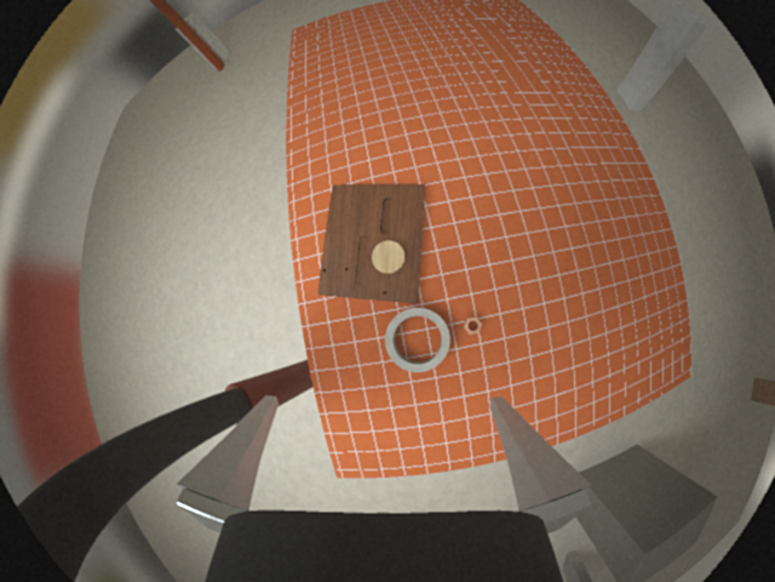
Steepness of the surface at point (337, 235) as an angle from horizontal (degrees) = 0°
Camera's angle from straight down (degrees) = 11°
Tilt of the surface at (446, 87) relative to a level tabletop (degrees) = 0°
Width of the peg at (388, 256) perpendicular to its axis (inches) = 2 in
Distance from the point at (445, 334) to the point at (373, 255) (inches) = 7 in
